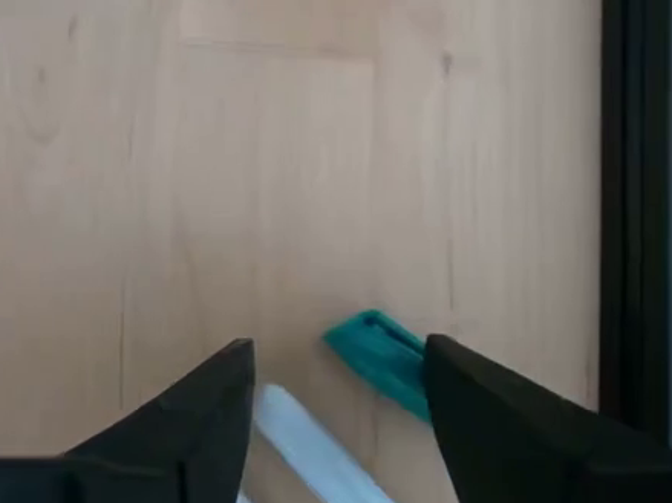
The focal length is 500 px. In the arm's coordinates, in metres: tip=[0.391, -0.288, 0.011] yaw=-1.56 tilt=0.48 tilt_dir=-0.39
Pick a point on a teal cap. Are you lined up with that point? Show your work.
Teal cap: at (380, 356)
Going straight down, the gripper lands at: (333, 355)
Error right in the picture ≈ 0.009 m
Error up in the picture ≈ 0.000 m
Picture right, in the arm's axes = (cos(yaw), sin(yaw)) = (cos(-1.56), sin(-1.56)) = (0.011, -1.000)
Picture up, in the arm's axes = (-sin(yaw), cos(yaw)) = (1.000, 0.011)
Move = error right * picture right + error up * picture up = 0.009 * (0.011, -1.000) + 0.000 * (1.000, 0.011) = (0.000, -0.009) m
New position = tip + move = (0.391, -0.288) + (0.000, -0.009) = (0.391, -0.297) m
Length of the move = sqrt(0.000^2 + (-0.009)^2) = 0.009 m
Lined up (within 0.02 m)? 0.009 < 0.02, so yes
